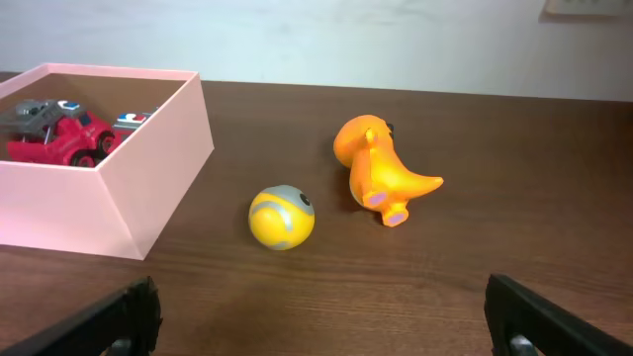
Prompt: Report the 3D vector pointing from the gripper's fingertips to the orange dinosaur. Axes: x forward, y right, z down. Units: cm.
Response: 19.6, 6.3, -2.9

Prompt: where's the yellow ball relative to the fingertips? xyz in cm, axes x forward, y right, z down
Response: 16.7, -2.5, -0.7

